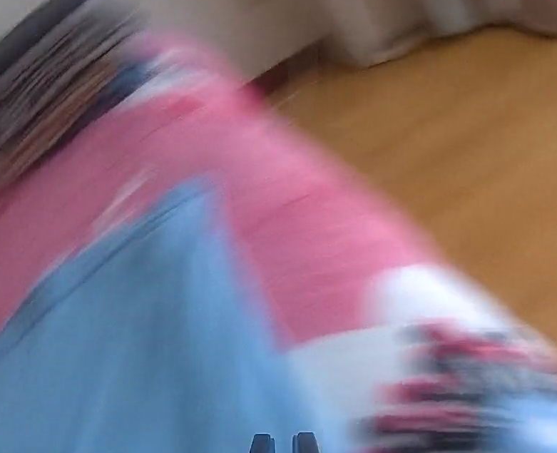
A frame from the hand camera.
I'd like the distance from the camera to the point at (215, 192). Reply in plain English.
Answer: Around 34.5 centimeters.
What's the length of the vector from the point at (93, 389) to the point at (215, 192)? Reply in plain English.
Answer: Just about 14.8 centimeters.
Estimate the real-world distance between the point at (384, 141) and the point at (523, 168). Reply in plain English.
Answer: 34.8 centimeters
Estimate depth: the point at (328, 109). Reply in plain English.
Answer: Around 140.2 centimeters.
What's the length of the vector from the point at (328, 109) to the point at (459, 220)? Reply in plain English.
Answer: roughly 59.3 centimeters
